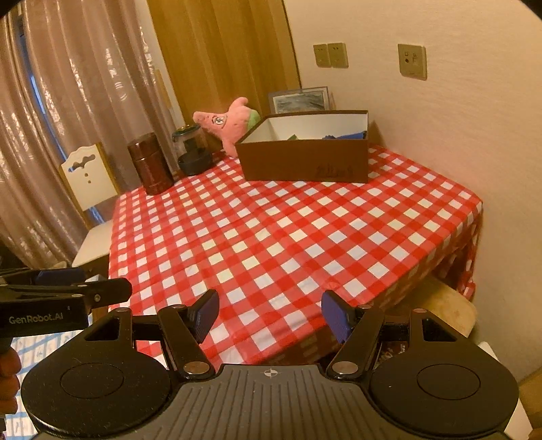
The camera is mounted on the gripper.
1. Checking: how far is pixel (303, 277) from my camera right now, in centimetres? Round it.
Approx. 42 centimetres.
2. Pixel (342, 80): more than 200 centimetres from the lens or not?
No.
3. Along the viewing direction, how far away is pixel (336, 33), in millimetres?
Approx. 601 millimetres.
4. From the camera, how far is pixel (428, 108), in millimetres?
Approx. 488 millimetres.
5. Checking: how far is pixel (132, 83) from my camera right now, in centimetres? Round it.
Approx. 121 centimetres.
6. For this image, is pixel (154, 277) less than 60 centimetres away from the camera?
Yes.
